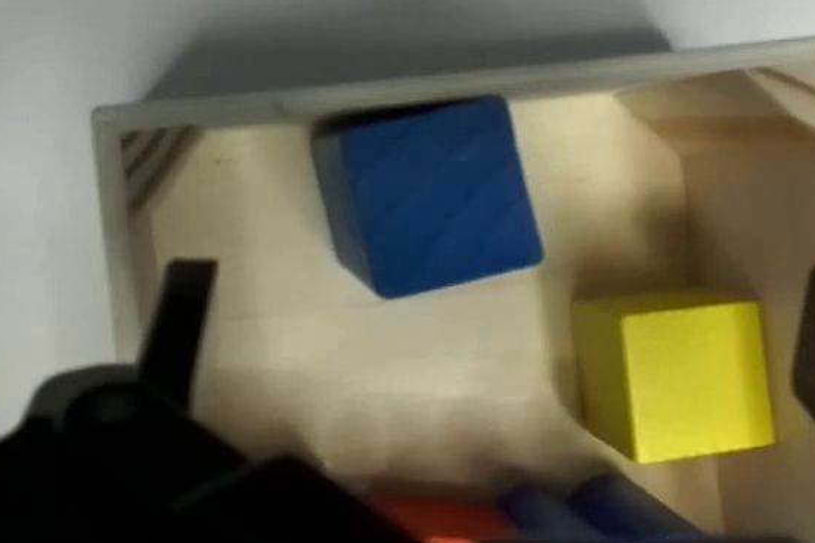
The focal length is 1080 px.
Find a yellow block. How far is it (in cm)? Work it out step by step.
Location: (684, 381)
Edges: (576, 386), (767, 367)
Size in the image = √((767 - 576)² + (386 - 367)²) = 192 px
Actual size ≈ 4.1 cm
Distance = focal length × actual size / size in the image = 1080 × 4.1 / 192 = 23.1 cm
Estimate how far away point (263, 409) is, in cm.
24.6
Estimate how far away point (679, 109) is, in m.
0.235
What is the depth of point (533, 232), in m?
0.193
